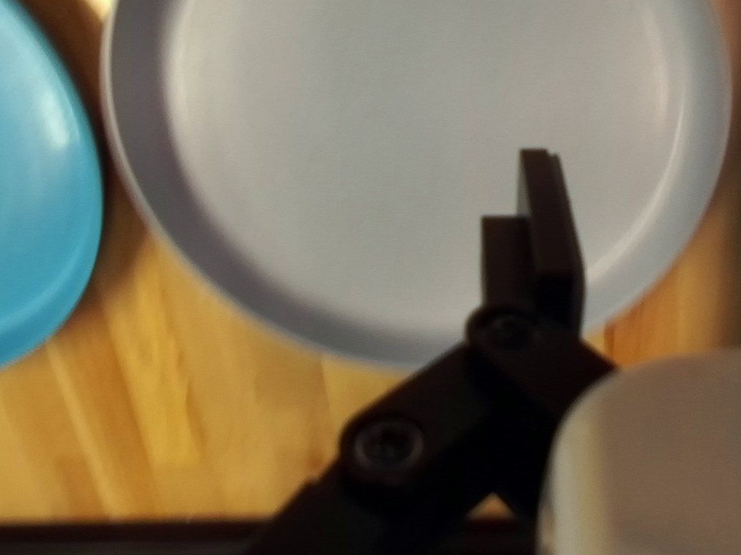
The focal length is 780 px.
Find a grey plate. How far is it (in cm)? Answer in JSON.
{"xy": [423, 64], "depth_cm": 32.4}
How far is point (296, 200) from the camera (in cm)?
35.2
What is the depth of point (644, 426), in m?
0.072
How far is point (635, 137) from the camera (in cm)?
33.1
